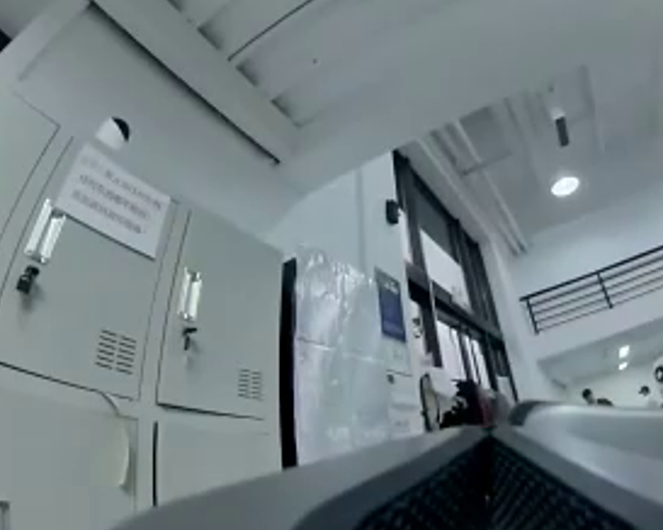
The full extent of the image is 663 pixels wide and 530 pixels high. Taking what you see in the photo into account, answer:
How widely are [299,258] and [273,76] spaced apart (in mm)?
1042

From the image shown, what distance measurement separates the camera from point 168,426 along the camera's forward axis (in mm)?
665

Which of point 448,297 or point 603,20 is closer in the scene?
point 603,20

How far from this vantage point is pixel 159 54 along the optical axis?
144.3cm

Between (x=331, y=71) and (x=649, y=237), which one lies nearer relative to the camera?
(x=331, y=71)

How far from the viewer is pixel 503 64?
1.341 meters

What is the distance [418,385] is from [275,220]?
137.0 cm

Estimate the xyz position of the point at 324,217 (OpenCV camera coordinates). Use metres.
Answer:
(-0.046, -0.268, 2.159)

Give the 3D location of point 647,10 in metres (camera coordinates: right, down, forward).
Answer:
(1.187, -1.092, 0.931)

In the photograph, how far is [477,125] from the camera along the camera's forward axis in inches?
167.71

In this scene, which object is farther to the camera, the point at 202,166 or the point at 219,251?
the point at 202,166

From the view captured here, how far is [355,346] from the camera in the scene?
4.024 ft

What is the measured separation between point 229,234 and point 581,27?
1527 millimetres

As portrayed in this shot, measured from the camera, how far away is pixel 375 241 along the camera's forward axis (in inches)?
100.51

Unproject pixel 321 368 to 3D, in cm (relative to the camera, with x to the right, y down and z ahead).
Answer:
(-3.5, 29.2, 107.4)

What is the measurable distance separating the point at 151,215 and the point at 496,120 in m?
4.468

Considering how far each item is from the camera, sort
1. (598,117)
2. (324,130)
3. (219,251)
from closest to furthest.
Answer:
(219,251)
(324,130)
(598,117)

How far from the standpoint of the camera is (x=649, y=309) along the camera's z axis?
420.1 centimetres

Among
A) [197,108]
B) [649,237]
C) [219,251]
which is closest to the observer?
[219,251]

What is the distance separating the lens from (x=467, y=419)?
2072mm

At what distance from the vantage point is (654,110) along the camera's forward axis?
11.163 feet

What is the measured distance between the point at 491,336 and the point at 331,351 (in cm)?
404.3

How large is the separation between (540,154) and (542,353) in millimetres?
3236
